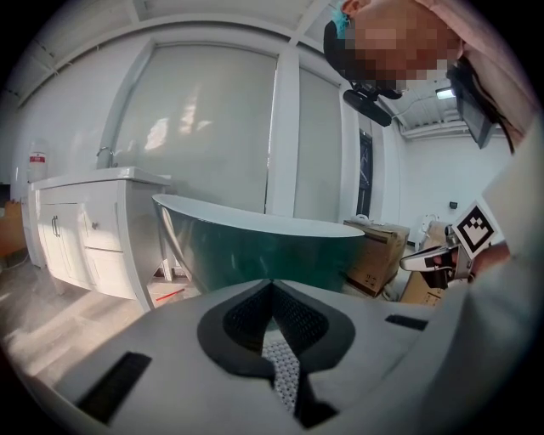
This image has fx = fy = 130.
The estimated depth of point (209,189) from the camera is 1.1 m.
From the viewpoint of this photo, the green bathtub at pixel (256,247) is 0.3 m away.
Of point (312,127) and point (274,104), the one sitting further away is point (312,127).
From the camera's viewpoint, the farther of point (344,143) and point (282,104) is point (344,143).
